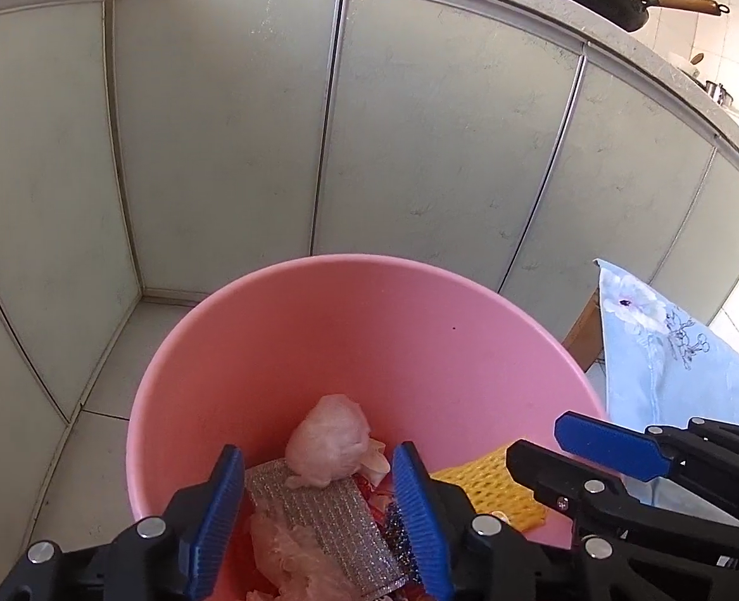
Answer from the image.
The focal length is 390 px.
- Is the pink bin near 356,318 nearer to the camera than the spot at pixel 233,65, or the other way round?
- The pink bin near 356,318.
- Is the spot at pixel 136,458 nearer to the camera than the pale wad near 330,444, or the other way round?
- The spot at pixel 136,458.
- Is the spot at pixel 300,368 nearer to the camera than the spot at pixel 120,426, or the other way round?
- The spot at pixel 300,368.
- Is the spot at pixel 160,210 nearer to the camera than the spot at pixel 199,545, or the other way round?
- The spot at pixel 199,545.
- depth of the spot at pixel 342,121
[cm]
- About 58.8 centimetres.
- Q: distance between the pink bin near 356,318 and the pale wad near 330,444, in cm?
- About 8.7 centimetres.
